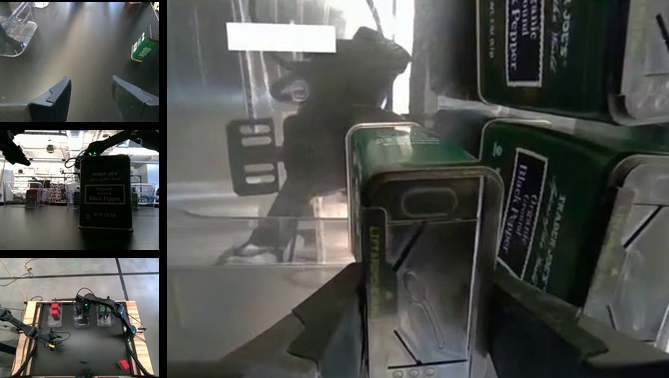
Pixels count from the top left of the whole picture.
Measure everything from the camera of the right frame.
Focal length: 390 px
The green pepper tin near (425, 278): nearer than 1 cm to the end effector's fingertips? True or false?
False
